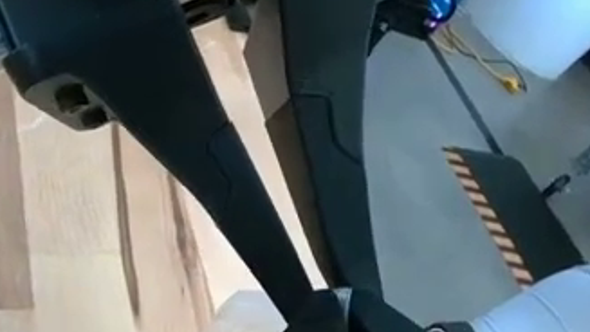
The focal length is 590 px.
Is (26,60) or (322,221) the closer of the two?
(26,60)

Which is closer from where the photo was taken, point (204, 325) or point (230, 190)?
point (230, 190)

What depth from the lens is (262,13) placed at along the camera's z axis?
0.371 feet

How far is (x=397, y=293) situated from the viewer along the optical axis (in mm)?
1560

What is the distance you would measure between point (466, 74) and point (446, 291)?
57.61 inches

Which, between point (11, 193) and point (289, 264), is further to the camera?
point (11, 193)

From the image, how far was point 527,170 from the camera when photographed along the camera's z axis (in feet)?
8.241

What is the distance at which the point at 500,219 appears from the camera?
211.6 cm

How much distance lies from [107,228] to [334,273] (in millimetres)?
205

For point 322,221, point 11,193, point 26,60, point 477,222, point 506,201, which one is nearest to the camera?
point 26,60

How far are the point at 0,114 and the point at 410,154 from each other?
6.097 feet

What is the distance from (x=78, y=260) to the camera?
0.886ft

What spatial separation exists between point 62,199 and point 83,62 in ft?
0.699

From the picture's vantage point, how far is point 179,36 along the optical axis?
0.319 feet

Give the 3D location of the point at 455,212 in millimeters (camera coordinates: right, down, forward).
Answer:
(538, 157, 1981)

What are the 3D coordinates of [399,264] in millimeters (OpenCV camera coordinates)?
(293, 278, 1640)

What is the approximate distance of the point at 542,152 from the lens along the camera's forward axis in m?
2.728

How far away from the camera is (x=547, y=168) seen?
2628 mm

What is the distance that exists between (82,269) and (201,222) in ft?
0.252

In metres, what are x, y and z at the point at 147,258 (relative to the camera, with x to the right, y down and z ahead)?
(-0.075, 0.047, 0.291)

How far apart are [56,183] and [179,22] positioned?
8.79 inches

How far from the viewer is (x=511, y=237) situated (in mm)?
2068

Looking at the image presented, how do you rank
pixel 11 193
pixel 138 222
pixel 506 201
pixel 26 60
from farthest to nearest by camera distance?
pixel 506 201
pixel 138 222
pixel 11 193
pixel 26 60
